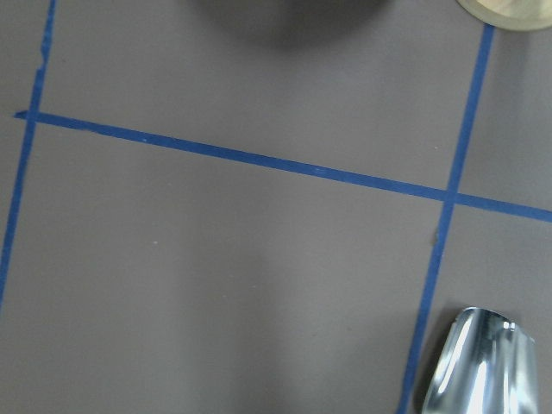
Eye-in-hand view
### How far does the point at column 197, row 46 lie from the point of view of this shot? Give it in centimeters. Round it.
That's 37cm.

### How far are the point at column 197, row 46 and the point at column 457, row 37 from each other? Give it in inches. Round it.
Estimated: 9in.

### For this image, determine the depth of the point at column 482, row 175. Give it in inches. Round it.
It's about 14in away.

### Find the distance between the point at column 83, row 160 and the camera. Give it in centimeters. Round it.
38cm or so.

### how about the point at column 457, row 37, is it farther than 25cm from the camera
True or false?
True.

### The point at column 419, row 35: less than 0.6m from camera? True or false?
True.

